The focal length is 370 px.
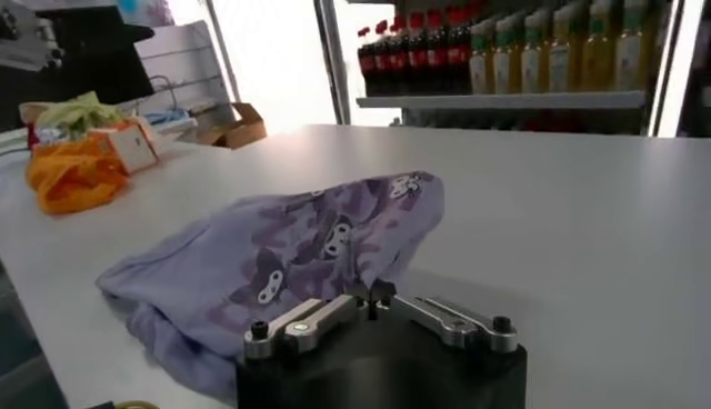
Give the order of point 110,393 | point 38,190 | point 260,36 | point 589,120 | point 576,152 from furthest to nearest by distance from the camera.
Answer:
point 260,36 → point 589,120 → point 38,190 → point 576,152 → point 110,393

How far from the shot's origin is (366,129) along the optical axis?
73.5 cm

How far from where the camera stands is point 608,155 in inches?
17.25

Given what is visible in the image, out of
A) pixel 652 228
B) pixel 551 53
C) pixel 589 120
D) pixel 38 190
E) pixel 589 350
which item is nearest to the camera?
pixel 589 350

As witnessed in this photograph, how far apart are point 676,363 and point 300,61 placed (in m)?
2.50

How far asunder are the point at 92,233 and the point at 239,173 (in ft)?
0.77

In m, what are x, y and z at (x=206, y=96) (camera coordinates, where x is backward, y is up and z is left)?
(-3.199, 0.983, 1.337)

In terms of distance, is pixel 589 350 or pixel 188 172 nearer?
pixel 589 350

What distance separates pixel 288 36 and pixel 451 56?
1590 millimetres

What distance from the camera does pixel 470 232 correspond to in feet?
1.16

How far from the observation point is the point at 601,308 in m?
0.25

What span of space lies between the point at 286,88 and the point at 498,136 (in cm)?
230.9

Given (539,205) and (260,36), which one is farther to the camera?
(260,36)

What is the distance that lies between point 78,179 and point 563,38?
3.681ft

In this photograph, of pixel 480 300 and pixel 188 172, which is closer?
pixel 480 300

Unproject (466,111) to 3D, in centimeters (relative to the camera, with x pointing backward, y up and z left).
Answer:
(-142.3, 37.6, -41.3)

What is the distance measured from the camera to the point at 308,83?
8.035 ft

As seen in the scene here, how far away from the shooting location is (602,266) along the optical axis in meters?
0.28

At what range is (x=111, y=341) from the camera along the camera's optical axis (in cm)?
30.7

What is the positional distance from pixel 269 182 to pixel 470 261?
0.36 metres

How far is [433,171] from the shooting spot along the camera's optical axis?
0.49 m

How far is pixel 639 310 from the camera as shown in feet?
0.78

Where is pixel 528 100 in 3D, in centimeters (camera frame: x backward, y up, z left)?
(-101.5, 30.0, -46.7)
